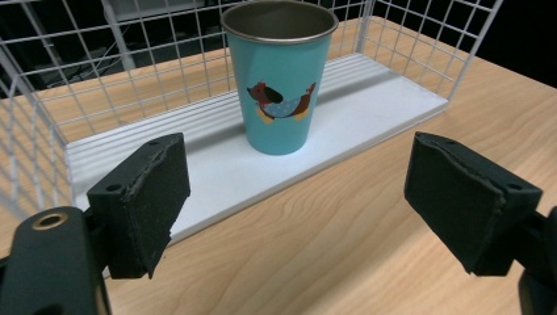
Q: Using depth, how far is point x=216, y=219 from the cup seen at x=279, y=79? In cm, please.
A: 12.3 centimeters
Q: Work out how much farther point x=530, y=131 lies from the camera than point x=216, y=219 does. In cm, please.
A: 11.0 centimeters
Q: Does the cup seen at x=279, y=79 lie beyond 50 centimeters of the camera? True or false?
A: false
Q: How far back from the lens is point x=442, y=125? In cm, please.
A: 34.5 centimeters
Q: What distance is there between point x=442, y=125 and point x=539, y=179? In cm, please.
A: 10.7 centimeters
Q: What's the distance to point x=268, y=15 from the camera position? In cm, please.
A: 24.8 centimeters
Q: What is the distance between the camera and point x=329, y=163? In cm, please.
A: 28.0 centimeters
